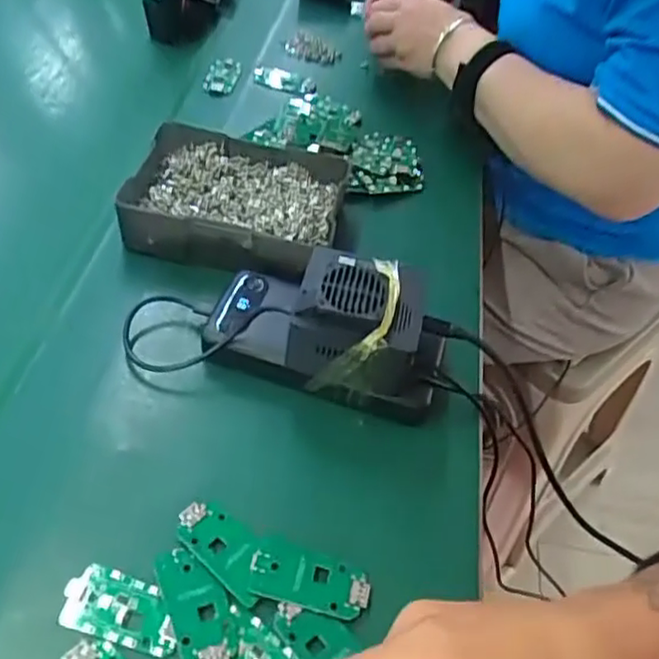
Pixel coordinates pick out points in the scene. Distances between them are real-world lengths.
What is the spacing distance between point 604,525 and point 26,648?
1087 millimetres

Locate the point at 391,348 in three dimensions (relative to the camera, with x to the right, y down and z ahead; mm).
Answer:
(36, 11, 376)

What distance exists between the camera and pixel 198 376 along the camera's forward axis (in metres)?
0.425

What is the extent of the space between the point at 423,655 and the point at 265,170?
1.332 feet

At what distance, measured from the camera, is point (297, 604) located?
338 mm

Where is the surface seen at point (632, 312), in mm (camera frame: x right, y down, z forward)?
(340, -19, 725)

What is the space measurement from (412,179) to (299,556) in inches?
14.43

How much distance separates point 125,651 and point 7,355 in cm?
24.5

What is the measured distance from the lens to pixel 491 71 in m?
0.562

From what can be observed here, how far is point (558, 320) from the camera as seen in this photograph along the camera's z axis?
71.2 centimetres

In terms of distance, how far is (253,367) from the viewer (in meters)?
0.427

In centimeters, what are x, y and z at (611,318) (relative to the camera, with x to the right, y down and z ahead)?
(31.7, -1.3, 72.7)

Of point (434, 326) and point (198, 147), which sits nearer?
point (434, 326)

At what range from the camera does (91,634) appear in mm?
321

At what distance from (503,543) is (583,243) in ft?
1.911

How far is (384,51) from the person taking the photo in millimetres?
693

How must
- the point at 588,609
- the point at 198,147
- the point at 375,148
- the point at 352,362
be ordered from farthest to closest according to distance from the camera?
the point at 375,148 → the point at 198,147 → the point at 352,362 → the point at 588,609

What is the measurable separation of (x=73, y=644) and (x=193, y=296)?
0.881ft

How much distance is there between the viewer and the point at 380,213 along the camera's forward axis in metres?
0.570

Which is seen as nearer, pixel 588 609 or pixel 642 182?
pixel 588 609

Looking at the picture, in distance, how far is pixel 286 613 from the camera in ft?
1.097

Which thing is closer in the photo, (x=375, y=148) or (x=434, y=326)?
(x=434, y=326)

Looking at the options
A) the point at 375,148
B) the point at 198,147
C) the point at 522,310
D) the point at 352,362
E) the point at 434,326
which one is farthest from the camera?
the point at 522,310
